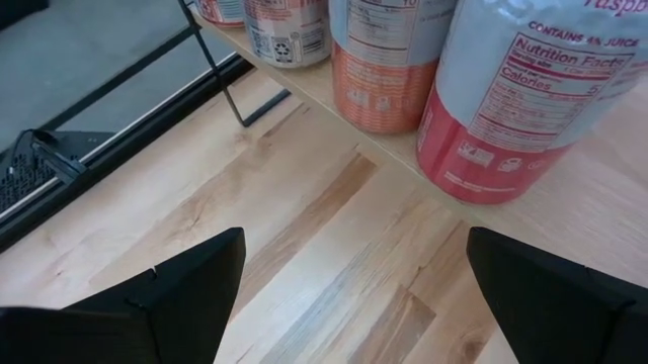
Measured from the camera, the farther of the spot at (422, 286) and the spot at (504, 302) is the spot at (422, 286).
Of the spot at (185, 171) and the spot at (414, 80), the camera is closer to the spot at (414, 80).
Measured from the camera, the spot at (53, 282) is 310 millimeters away.
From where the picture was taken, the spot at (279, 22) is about 187 millimeters away.
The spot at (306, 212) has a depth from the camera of 330 millimeters.
